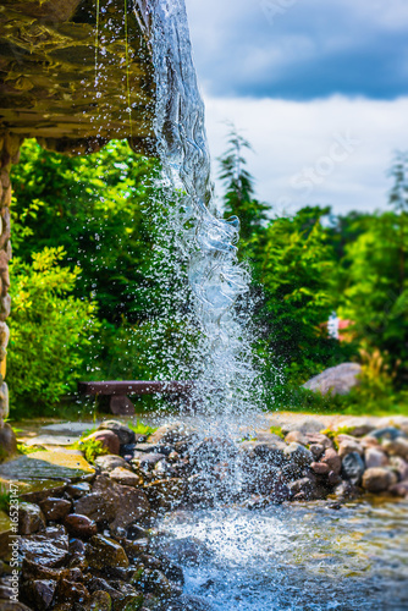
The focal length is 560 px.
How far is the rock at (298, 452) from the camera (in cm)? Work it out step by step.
Edges: (285, 446), (312, 461)
Real size ~ 22.9 cm
Size in the image = sqrt((312 - 285)**2 + (461 - 446)**2) = 31 px
Distance = focal length * real size / size in the image = 560 * 22.9 / 31 = 413.7 cm
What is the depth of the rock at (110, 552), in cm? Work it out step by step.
Edges: (85, 556), (127, 556)
Real size ~ 20.9 cm
Size in the image = 127 - 85 = 42 px
Distance = focal length * real size / size in the image = 560 * 20.9 / 42 = 278.7 cm
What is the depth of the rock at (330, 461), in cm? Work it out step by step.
Edges: (323, 454), (340, 469)
Real size ~ 15.1 cm
Size in the image = sqrt((340 - 323)**2 + (469 - 454)**2) = 23 px
Distance = focal length * real size / size in the image = 560 * 15.1 / 23 = 367.7 cm
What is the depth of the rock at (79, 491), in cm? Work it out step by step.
Edges: (65, 492), (90, 488)
Real size ~ 15.2 cm
Size in the image = sqrt((90 - 65)**2 + (492 - 488)**2) = 25 px
Distance = focal length * real size / size in the image = 560 * 15.2 / 25 = 340.5 cm
